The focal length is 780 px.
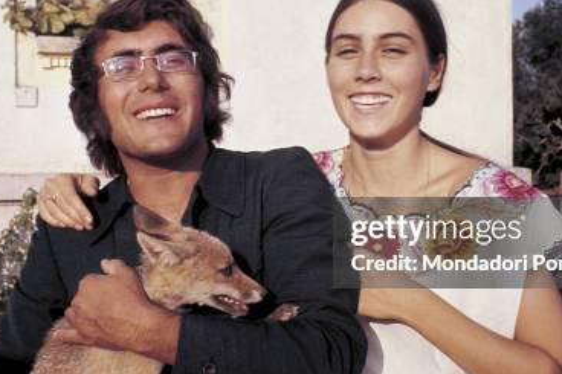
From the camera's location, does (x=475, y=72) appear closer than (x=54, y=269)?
No

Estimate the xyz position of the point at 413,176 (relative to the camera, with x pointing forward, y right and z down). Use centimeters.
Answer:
(279, 47, -4)

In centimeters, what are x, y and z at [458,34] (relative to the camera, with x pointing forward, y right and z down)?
(631, 143, -123)

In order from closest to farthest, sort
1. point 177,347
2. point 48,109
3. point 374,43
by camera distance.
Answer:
point 177,347 < point 374,43 < point 48,109

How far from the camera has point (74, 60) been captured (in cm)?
249

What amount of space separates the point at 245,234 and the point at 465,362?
729mm

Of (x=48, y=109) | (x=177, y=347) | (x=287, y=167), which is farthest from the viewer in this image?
(x=48, y=109)

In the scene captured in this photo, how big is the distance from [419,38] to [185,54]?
888 millimetres

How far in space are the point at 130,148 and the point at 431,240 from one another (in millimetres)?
1047

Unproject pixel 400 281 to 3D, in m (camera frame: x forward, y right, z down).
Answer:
(2.30, 0.35, 0.27)

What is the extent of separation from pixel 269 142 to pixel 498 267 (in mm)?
3791

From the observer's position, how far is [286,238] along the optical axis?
7.03 feet

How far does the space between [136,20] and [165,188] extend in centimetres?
51

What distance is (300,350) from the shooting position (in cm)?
188

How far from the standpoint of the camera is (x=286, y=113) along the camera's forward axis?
6.15 m

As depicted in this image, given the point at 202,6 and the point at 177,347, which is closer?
the point at 177,347

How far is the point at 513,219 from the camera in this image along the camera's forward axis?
8.50ft

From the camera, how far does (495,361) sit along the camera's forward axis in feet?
7.49

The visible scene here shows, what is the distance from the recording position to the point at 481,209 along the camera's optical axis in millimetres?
2639

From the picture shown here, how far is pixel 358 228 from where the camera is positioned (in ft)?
8.39

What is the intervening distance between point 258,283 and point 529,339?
850 millimetres

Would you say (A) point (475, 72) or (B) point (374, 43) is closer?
(B) point (374, 43)

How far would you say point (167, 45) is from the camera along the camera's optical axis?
2273 mm
